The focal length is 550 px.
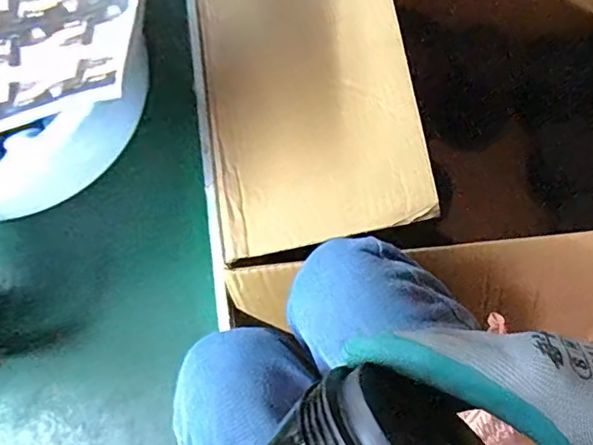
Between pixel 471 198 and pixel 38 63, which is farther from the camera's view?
pixel 471 198

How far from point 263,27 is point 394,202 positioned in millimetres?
238

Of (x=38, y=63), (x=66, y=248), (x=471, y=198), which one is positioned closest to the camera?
(x=38, y=63)

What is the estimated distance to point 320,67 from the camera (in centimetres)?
58.9

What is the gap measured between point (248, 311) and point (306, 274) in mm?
143

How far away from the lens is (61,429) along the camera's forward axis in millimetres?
547

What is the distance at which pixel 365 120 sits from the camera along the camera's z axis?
1.813ft

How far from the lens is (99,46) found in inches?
19.78

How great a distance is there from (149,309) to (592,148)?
0.650 metres

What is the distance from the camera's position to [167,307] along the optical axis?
59.0 cm

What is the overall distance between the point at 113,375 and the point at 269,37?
0.371 metres

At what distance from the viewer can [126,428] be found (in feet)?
1.764

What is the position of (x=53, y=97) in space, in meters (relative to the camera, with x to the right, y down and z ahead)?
(-0.183, -0.094, 0.509)

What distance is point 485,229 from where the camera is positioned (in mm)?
857

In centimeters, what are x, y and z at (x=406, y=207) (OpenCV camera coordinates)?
(10.5, -1.3, 51.0)

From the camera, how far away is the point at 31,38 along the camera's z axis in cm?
55.0

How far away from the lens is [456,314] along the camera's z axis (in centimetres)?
40.6

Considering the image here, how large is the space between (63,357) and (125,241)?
0.124 m

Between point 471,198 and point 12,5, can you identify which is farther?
point 471,198

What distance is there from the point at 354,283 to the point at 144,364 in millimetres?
267

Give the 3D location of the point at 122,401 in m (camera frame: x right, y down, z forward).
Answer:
(-0.159, 0.174, 0.552)

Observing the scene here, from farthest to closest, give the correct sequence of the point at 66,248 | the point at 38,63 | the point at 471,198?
the point at 471,198, the point at 66,248, the point at 38,63
